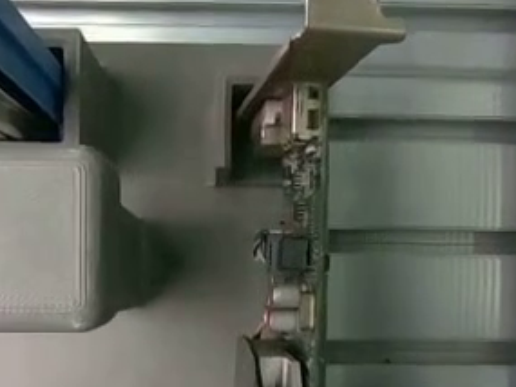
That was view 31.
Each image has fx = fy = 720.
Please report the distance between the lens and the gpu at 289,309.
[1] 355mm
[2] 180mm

2

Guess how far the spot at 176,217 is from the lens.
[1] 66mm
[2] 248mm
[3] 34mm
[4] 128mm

2

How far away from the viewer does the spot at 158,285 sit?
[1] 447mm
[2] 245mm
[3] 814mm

2

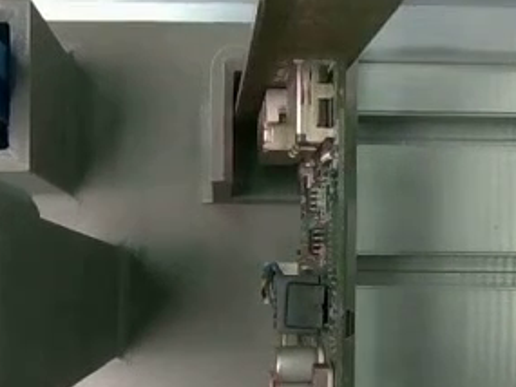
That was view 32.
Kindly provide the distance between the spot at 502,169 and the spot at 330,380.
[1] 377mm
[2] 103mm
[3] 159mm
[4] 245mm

2

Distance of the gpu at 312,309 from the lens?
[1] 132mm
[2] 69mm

1

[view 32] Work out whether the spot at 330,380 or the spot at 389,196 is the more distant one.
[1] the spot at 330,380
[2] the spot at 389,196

2

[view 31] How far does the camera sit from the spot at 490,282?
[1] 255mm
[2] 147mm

1

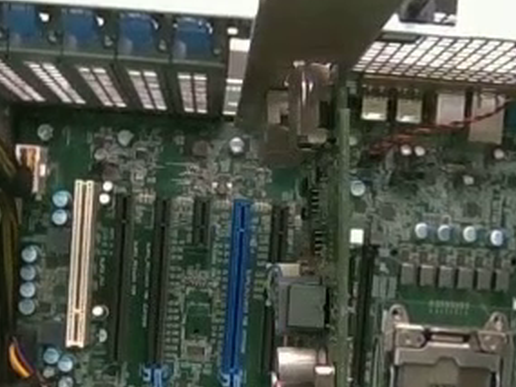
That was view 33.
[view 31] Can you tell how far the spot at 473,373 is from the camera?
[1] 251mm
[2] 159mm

1

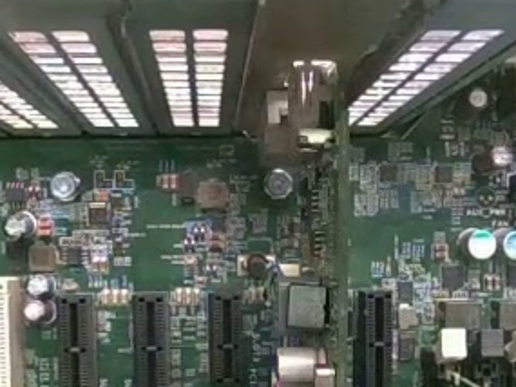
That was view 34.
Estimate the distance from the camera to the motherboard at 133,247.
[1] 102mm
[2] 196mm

2

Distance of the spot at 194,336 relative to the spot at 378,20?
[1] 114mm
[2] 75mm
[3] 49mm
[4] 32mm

1

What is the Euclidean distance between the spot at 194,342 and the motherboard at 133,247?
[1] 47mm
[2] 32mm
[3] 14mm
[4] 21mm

2

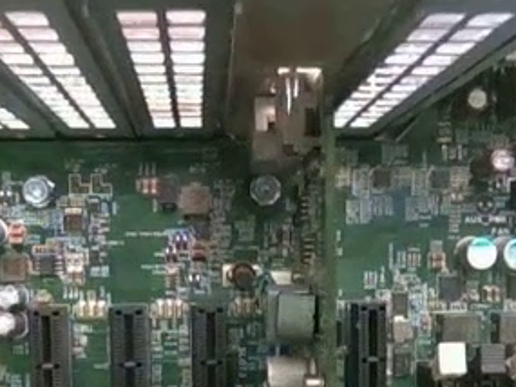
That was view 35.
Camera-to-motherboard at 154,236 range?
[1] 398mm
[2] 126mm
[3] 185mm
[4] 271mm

3

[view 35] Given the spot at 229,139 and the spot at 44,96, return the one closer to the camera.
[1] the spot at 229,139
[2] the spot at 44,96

2

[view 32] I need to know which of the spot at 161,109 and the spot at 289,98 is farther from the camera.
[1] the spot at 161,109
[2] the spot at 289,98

1

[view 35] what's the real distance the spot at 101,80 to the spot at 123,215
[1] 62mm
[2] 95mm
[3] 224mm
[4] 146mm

1

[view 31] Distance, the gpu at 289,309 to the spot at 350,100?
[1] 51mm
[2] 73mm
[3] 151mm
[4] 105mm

4

